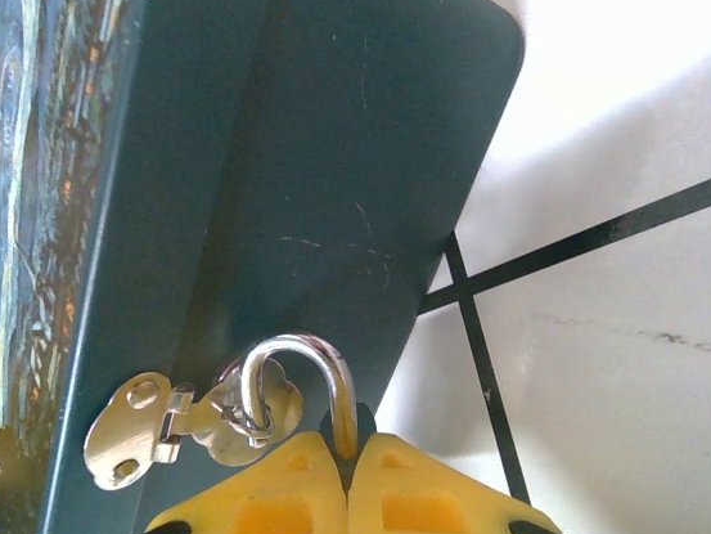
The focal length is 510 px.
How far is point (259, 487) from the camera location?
7.1 cm

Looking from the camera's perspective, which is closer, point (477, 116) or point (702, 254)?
point (702, 254)

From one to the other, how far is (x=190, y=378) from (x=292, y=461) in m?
0.023

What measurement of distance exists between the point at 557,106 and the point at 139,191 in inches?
3.03

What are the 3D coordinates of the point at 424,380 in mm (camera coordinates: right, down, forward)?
(16, 26, 118)

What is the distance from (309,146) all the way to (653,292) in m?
0.061

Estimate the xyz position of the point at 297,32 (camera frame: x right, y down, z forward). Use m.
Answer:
(-0.008, -0.033, 0.072)

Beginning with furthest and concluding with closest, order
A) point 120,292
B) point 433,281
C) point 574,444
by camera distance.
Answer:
point 433,281
point 574,444
point 120,292

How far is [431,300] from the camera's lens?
0.386 feet

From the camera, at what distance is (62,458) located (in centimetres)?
7.6

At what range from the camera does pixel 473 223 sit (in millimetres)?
110

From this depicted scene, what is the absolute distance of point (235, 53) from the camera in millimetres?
66

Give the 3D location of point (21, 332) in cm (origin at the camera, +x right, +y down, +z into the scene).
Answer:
(-6.6, 1.3, 9.7)

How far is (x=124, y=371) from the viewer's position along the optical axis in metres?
0.075

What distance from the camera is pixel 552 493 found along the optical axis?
95 millimetres

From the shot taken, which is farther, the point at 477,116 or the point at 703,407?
the point at 477,116

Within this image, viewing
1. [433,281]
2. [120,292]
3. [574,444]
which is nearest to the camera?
[120,292]

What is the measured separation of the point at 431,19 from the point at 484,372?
6.8cm

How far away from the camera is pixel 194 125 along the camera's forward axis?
67 millimetres

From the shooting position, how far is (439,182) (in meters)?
0.104

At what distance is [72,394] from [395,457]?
50mm

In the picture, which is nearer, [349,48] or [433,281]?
[349,48]

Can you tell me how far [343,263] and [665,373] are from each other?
57 mm
